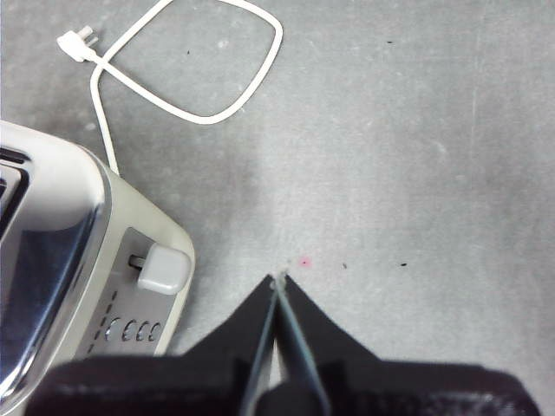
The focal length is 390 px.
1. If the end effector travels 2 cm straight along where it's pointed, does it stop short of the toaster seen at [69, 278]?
Yep
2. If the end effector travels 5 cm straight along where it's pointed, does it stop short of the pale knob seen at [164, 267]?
Yep
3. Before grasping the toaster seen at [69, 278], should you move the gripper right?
Nope
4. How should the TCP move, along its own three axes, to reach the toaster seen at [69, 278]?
Left: 10.4 cm / down: 3.0 cm / forward: 5.1 cm
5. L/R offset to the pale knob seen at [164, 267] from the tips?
Left: 6.9 cm
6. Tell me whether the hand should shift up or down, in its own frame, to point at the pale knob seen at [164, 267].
Down
